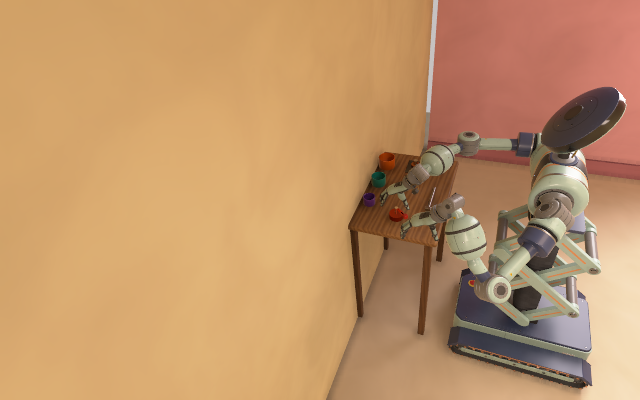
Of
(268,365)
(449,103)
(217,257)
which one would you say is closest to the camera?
(217,257)

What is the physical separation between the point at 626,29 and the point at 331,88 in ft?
7.35

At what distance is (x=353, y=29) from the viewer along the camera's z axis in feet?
4.99

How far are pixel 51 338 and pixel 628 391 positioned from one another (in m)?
2.41

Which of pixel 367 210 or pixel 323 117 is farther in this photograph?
pixel 367 210

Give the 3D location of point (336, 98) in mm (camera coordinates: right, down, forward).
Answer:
(60, -372, 1482)

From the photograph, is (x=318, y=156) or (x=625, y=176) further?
(x=625, y=176)

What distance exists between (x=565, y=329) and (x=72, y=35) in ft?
7.51

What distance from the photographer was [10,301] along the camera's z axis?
53.1cm

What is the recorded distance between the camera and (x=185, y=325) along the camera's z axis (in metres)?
0.89

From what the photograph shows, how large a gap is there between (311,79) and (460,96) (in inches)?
89.00

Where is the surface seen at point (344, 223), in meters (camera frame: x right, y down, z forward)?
(0.112, 0.107, 1.841)

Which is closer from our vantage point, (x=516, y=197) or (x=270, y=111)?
(x=270, y=111)

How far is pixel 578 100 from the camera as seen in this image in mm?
1434

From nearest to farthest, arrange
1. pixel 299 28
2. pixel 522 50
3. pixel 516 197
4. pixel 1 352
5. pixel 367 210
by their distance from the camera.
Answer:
pixel 1 352
pixel 299 28
pixel 367 210
pixel 522 50
pixel 516 197

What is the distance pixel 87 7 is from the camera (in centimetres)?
55.8

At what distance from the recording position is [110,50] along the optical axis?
60.2cm

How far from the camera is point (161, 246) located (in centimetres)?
77.3

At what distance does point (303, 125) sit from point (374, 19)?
2.531 feet

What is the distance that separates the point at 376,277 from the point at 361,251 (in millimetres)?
473

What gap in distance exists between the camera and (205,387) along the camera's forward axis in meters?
1.00

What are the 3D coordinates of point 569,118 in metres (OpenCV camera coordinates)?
(0.858, -0.280, 1.391)

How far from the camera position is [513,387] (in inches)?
79.15
